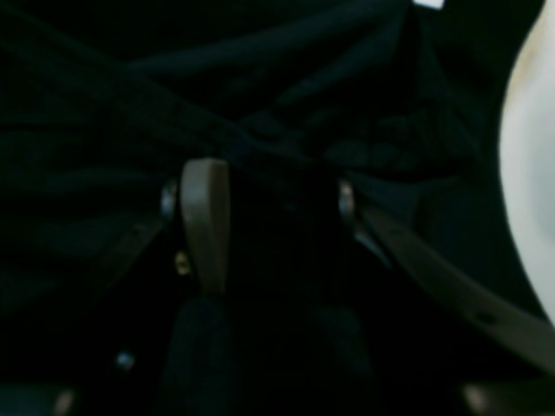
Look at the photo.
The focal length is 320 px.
Operator: The surface at <156, 70> is how far from the surface at <263, 55>?
a) 3.9 centimeters b) 1.8 centimeters c) 8.5 centimeters d) 18.6 centimeters
Robot: a
Operator: The surface at <143, 144> is how far from the surface at <57, 220>?
a) 4.1 centimeters b) 6.7 centimeters
Robot: a
Operator: The surface at <66, 189> is how far from the surface at <210, 68>?
a) 6.8 centimeters b) 1.1 centimeters c) 2.0 centimeters d) 3.7 centimeters
Robot: a
